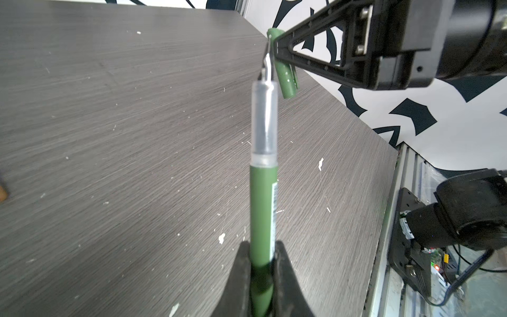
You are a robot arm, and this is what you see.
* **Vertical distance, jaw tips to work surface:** 13.4 cm.
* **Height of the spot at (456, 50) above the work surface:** 23.0 cm.
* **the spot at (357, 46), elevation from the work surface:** 20.5 cm.
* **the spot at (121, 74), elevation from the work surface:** 0.0 cm.
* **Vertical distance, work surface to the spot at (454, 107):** 14.1 cm.
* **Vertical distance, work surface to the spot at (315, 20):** 20.2 cm.
